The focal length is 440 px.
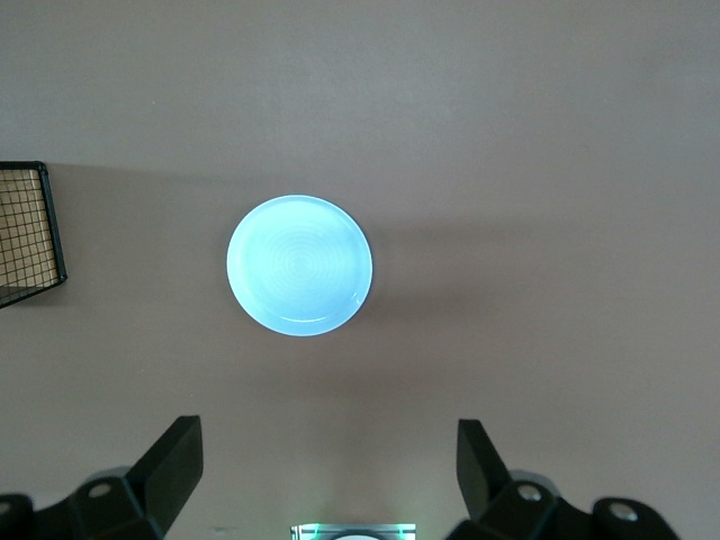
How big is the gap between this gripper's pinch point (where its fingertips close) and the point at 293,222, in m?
0.416

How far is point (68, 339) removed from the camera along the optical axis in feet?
1.972

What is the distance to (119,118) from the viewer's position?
1.726 ft

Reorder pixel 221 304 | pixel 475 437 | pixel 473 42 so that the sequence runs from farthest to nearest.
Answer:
pixel 221 304
pixel 473 42
pixel 475 437

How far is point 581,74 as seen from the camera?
1.651 feet

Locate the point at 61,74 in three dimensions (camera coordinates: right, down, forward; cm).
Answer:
(-36.0, -23.5, 51.5)

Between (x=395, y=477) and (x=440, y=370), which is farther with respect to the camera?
(x=395, y=477)

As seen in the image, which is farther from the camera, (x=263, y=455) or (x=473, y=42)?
(x=263, y=455)

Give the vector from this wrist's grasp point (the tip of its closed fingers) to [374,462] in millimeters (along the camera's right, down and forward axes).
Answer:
(27, 223, 477)

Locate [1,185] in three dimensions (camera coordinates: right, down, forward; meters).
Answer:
(-0.420, -0.101, 0.502)

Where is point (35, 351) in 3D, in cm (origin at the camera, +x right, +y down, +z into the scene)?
(-46.1, 11.2, 60.6)

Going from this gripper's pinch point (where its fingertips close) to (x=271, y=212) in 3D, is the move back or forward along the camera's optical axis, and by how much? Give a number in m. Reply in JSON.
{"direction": "forward", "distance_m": 0.385}

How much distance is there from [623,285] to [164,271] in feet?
1.982

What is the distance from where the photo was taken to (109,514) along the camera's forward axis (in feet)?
0.323

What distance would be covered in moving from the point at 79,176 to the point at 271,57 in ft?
0.937

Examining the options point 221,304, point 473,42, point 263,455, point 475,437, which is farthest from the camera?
point 263,455

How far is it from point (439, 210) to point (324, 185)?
0.147 metres

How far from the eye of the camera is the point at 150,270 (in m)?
0.575

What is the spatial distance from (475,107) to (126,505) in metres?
0.518

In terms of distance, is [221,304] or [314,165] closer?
[314,165]

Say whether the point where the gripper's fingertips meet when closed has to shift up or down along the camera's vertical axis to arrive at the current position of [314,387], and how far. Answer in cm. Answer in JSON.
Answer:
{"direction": "down", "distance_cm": 10.3}

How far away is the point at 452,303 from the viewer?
0.577 metres

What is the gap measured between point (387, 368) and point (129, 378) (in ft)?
1.200

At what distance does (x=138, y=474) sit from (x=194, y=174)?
48.6cm

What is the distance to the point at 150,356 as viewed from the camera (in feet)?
1.985

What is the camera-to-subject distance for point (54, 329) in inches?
23.53

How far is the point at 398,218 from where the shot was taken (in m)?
0.551
